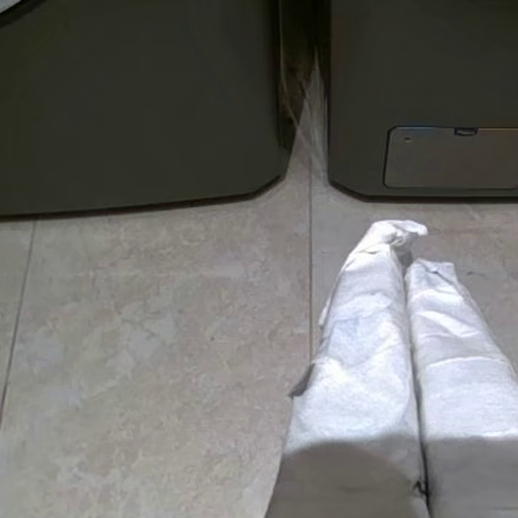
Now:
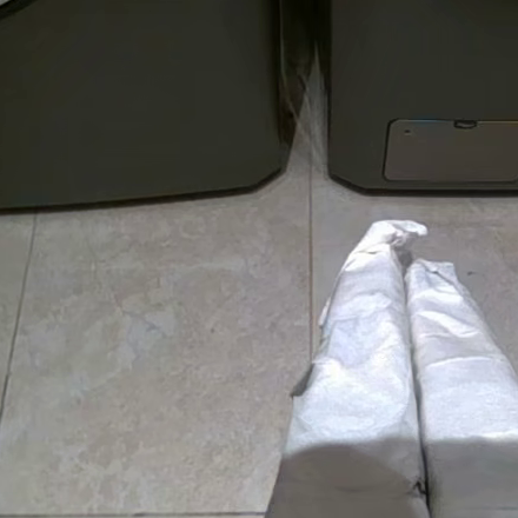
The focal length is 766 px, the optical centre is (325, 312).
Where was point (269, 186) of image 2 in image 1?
[268, 193]
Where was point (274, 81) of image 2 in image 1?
[274, 88]
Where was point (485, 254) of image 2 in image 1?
[486, 261]
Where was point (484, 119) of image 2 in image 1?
[484, 126]
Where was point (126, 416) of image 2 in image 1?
[125, 424]
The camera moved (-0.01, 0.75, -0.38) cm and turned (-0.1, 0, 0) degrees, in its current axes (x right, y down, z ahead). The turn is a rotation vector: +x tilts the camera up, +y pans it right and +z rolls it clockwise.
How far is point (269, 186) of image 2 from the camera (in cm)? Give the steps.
Same point in image 1: (268, 193)
Lens distortion: small
Without the rotation = (268, 193) rotated by (0.1, 0, 0) degrees = (268, 192)
Disparity in y = 192 − 186 = 6 px, too small to triangulate
Depth by eye ≈ 101.0 cm
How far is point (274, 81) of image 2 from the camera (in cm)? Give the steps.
Same point in image 1: (274, 88)
Lens distortion: small
Without the rotation = (274, 88) rotated by (0.1, 0, 0) degrees = (274, 87)
Disparity in y = 87 − 81 = 6 px, too small to triangulate
Depth by eye ≈ 86.4 cm
